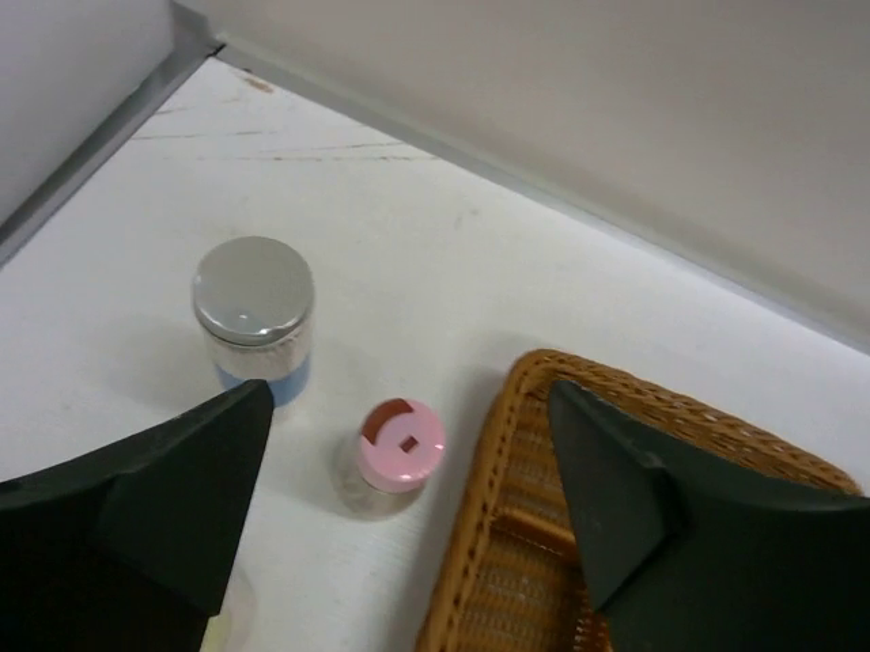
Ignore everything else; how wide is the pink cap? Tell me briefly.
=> I'd say 0.045 meters.
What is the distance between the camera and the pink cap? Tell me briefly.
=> The depth is 0.287 meters.
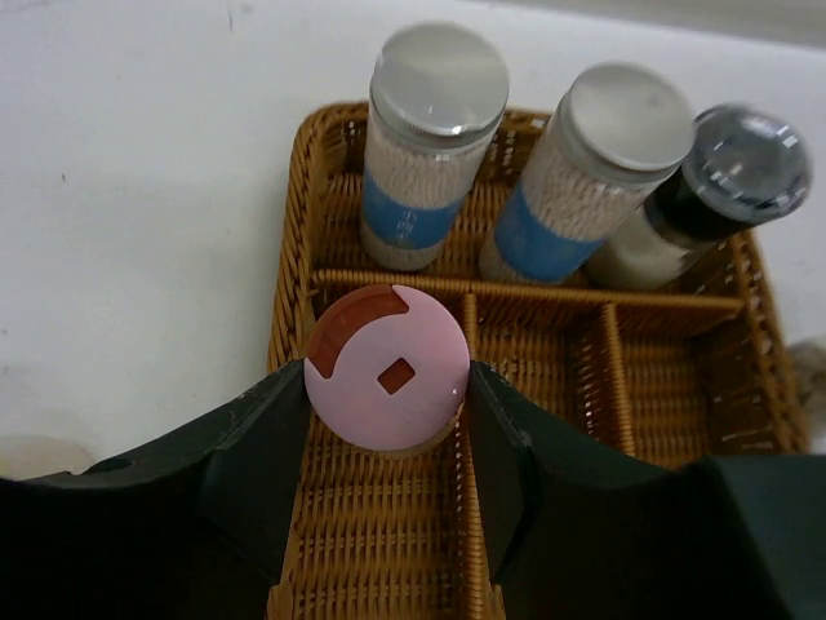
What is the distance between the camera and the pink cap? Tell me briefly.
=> The depth is 0.138 meters.
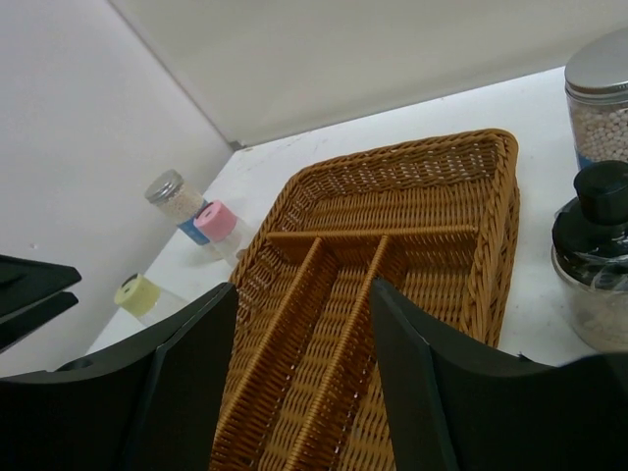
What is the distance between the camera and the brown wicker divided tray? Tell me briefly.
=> The depth is 0.423 meters.
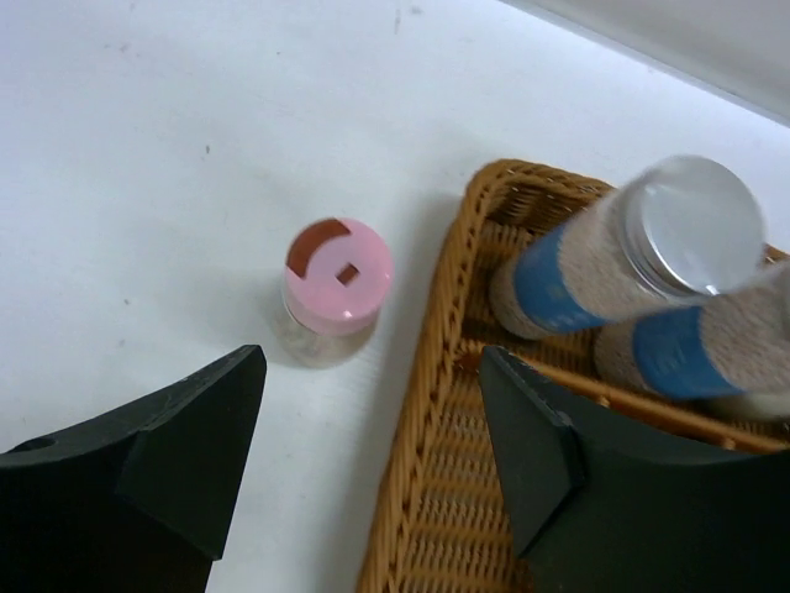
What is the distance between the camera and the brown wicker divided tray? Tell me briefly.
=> The depth is 0.283 meters.
